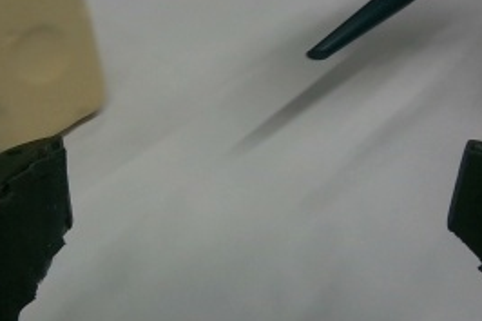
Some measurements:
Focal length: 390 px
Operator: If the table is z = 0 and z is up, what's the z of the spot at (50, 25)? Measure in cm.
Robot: roughly 8 centimetres
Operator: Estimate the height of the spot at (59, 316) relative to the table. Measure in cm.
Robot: roughly 0 centimetres
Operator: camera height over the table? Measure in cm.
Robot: roughly 19 centimetres
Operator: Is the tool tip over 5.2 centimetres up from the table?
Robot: yes
